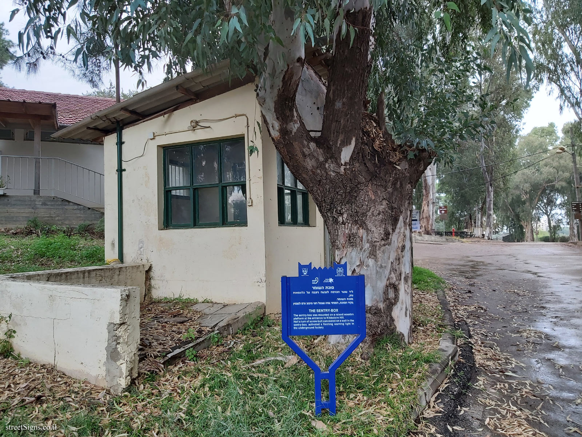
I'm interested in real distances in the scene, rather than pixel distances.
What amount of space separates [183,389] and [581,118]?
24.5 metres

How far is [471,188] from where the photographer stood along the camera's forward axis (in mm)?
37125

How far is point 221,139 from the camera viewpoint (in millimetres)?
6195

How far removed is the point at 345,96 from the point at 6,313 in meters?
4.45

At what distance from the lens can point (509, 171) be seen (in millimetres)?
34156

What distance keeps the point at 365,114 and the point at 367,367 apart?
3.02m

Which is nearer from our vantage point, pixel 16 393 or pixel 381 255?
pixel 16 393

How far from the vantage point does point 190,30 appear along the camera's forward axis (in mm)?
4387

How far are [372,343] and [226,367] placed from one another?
1.64 m

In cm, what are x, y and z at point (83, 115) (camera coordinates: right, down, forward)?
(-786, -389, 1430)

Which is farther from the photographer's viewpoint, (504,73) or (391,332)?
(504,73)

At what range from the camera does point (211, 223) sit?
20.7 feet

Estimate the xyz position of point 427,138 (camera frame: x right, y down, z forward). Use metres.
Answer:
(1.55, -0.90, 4.30)

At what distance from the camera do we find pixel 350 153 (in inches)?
169

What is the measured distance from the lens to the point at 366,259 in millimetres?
4340

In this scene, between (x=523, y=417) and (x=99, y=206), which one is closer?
(x=523, y=417)

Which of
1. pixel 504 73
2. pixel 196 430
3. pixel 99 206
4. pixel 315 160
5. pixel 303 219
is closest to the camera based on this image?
pixel 196 430

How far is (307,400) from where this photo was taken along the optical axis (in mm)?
3189

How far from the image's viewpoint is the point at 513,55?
2.94 meters

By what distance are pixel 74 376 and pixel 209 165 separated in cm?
377

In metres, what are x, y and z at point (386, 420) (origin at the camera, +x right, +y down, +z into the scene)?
(0.74, 1.56, 2.94)

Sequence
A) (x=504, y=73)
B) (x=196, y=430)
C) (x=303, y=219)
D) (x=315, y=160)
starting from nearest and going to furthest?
(x=196, y=430)
(x=315, y=160)
(x=303, y=219)
(x=504, y=73)

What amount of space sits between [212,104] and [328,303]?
4253 mm
